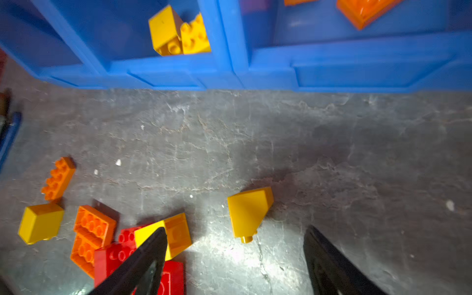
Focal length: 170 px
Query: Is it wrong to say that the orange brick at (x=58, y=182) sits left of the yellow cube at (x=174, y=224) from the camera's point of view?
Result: no
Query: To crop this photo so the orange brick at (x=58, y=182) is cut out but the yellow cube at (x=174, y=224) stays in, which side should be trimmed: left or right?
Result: left
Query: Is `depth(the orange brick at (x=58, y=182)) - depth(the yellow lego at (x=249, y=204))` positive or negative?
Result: positive
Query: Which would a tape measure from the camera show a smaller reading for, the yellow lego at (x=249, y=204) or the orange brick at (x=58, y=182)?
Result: the yellow lego
